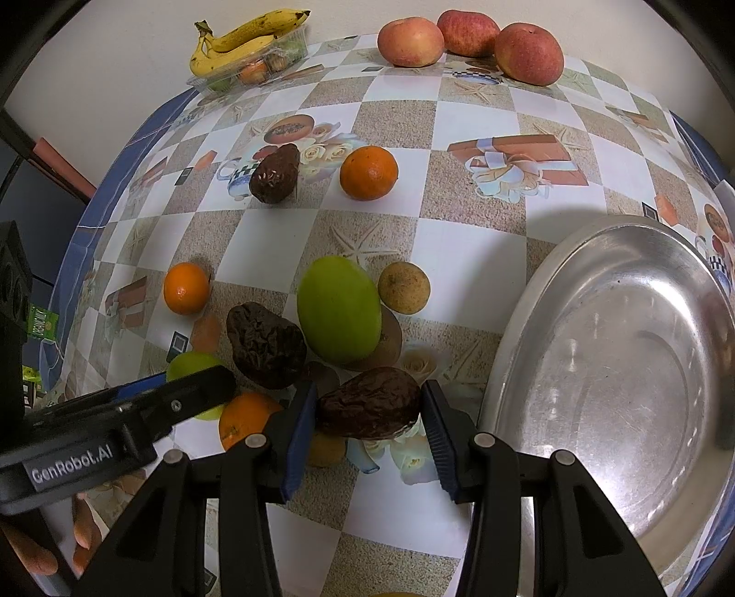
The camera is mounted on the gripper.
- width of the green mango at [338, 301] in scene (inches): 1.5
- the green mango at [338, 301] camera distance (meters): 0.118
